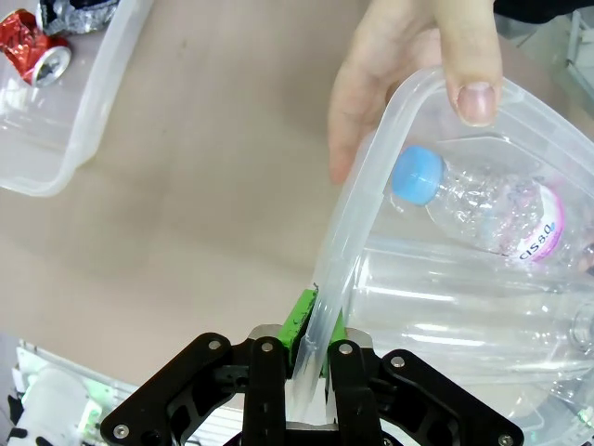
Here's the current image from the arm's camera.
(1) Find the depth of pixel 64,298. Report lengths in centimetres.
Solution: Approximately 35 centimetres.
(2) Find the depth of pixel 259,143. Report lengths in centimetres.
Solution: Approximately 33 centimetres.
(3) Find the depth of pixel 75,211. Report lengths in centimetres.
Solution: Approximately 32 centimetres.
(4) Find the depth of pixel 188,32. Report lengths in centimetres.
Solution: Approximately 28 centimetres.
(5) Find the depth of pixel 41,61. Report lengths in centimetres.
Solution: Approximately 23 centimetres.
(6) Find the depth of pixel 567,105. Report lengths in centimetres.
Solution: Approximately 35 centimetres.
